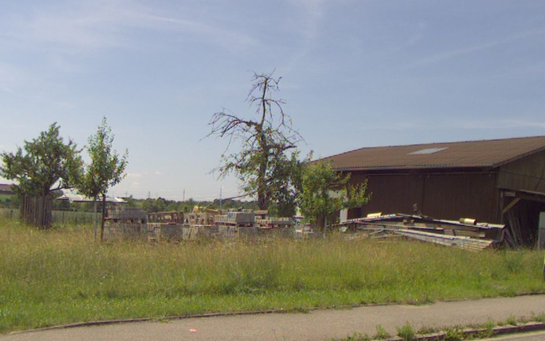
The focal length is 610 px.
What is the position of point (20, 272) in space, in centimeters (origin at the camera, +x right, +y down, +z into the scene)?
(-369, 141, 840)

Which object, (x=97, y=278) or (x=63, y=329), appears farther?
(x=97, y=278)

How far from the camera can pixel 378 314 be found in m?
9.20

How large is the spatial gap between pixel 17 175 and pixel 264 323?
868 inches

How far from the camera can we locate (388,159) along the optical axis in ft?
124

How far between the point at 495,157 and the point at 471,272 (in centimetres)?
2012

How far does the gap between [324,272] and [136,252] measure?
3830mm

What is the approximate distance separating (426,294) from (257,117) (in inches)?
670

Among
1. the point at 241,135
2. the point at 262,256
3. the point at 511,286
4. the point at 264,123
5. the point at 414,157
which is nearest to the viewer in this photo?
the point at 262,256

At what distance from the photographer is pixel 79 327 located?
6.58m

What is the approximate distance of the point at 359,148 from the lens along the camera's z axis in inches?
1815

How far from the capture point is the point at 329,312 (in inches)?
356

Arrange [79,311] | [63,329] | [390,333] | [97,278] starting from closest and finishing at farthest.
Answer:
1. [63,329]
2. [79,311]
3. [390,333]
4. [97,278]

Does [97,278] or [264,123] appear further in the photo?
[264,123]

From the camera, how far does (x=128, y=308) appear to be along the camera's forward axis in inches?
302

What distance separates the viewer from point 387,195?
39.1m

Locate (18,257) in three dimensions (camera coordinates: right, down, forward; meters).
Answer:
(-4.93, 1.60, 11.15)

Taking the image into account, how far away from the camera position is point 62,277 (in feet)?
30.3

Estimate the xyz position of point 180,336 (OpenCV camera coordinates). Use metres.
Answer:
(-1.02, 1.80, 6.69)

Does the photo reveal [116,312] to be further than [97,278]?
No

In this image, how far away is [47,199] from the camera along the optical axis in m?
27.5

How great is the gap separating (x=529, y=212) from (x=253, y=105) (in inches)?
760

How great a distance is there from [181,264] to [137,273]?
1101 millimetres
